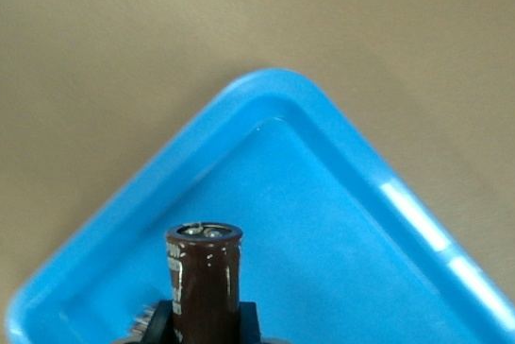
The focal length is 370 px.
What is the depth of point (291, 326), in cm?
24.4
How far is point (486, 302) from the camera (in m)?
0.200
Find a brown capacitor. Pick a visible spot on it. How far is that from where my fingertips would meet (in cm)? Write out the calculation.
Where the fingertips would meet: pixel (206, 335), depth ≈ 16.4 cm
Brown capacitor: pixel (205, 305), depth ≈ 12.9 cm
Forward = object depth − fingertip depth = 12.9 − 16.4 = -3.5 cm
Right of the fingertips ≈ 0.2 cm
Down from the fingertips ≈ -2.4 cm
Total distance = √(forward² + right² + down²) = √((-3.5)² + 0.2² + (-2.4)²) = 4.2 cm
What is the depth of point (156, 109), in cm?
24.2
